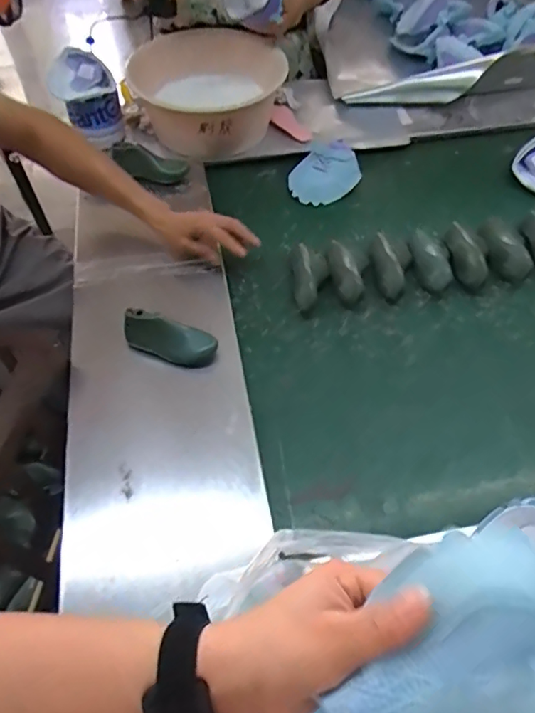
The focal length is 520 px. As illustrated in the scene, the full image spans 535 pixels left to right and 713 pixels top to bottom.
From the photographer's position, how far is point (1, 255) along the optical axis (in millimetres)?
916

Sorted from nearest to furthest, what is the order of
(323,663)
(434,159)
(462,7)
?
(323,663) < (434,159) < (462,7)

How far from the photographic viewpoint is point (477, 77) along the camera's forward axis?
1.022 m

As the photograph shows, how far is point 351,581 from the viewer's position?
0.281m

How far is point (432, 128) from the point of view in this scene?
3.545 ft

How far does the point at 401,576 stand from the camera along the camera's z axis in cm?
25.8

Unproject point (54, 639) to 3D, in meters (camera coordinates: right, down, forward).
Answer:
(-0.120, 0.160, 0.293)

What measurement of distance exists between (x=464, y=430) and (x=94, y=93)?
0.860 metres

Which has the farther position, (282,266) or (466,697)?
(282,266)

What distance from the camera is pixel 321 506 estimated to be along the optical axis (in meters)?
0.669

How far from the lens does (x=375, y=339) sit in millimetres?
803

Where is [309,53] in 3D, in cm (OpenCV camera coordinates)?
(9.9, -71.8, 123.3)

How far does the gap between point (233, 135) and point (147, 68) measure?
24.7 centimetres

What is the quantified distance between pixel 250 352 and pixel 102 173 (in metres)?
0.405

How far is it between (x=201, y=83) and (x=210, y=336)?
2.016 feet

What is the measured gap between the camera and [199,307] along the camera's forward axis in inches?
31.64

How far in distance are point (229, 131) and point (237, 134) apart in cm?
2.7

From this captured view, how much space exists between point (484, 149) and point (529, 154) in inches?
3.44

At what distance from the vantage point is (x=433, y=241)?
88.4 centimetres

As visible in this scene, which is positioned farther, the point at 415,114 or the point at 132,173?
the point at 415,114

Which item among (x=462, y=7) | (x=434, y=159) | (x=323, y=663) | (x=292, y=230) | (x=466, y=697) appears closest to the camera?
(x=466, y=697)

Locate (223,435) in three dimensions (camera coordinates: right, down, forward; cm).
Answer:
(-5.8, 10.3, 68.4)

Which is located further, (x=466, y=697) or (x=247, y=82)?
(x=247, y=82)
